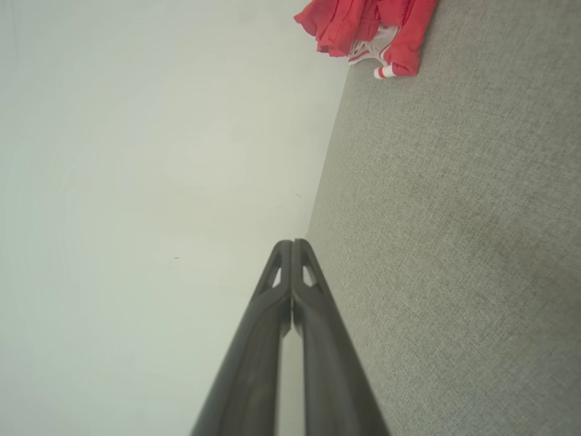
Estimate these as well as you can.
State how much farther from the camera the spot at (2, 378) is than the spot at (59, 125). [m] 0.130
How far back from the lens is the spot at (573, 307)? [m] 0.111
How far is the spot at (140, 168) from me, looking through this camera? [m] 0.605
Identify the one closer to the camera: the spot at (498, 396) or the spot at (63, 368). spot at (498, 396)
